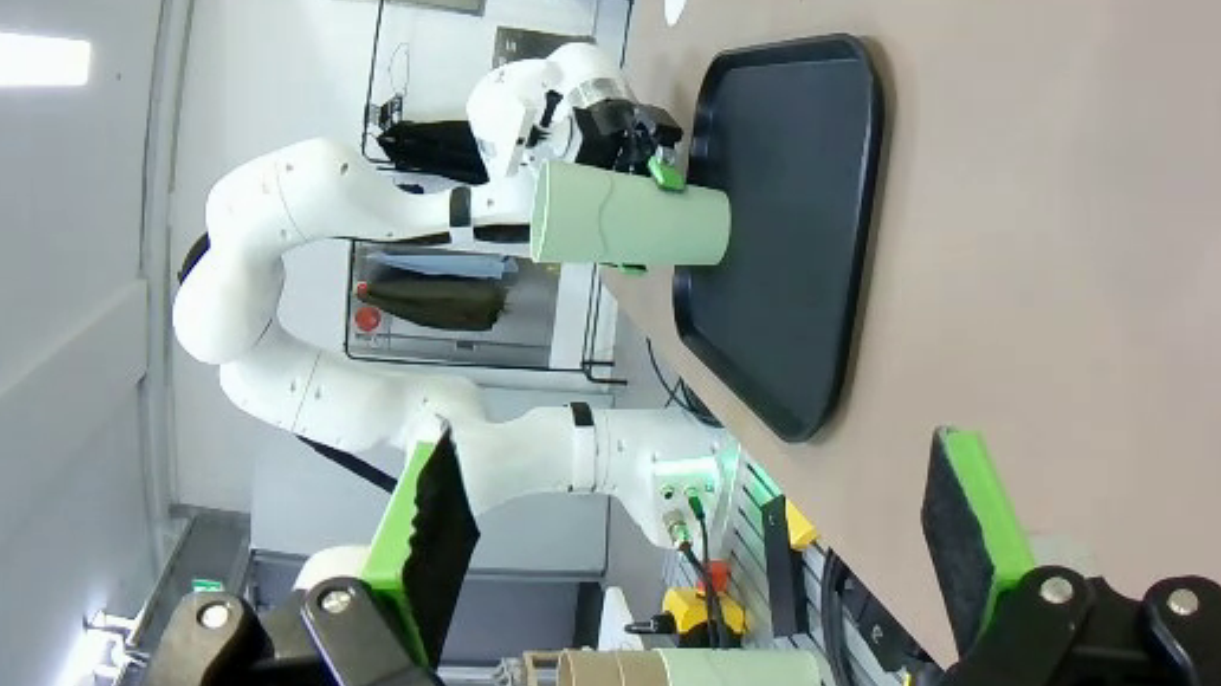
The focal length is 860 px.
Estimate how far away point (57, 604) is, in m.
2.504
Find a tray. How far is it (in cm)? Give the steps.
Location: (786, 133)
Endpoints: (752, 410), (799, 41)
Apparent span = √((799 − 752)² + (410 − 41)²) = 372 px
True span ≈ 26.3 cm
Distance = focal length × true span ÷ apparent span = 860 × 26.3 ÷ 372 = 60.8 cm
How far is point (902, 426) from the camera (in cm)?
44.0
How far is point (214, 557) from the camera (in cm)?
372.6
